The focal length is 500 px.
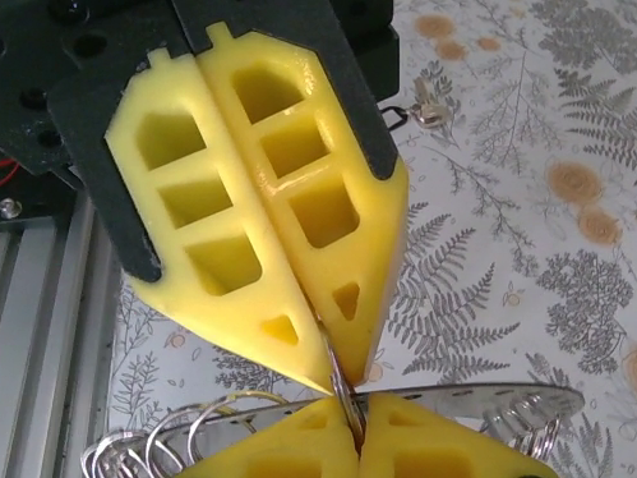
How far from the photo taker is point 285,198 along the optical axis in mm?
86

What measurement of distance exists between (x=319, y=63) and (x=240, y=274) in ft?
0.13

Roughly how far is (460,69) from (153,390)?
35.4 cm

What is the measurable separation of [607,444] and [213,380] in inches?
8.42

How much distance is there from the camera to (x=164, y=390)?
280mm

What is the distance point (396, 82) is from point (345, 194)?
72 millimetres

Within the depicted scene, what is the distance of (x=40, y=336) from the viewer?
0.995 ft

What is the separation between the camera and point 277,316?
3.34 inches

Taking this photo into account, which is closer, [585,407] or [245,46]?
[245,46]

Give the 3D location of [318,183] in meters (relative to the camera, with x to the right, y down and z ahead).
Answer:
(0.000, -0.010, 0.086)

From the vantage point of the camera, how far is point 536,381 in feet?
0.90

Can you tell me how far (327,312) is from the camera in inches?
3.35

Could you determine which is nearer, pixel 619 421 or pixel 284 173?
pixel 284 173

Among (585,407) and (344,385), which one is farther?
(585,407)

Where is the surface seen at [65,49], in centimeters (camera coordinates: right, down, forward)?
(-4.8, -3.6, 9.7)

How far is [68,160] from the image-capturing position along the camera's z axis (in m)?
0.13

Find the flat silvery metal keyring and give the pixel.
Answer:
(483,400)

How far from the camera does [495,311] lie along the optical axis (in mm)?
298
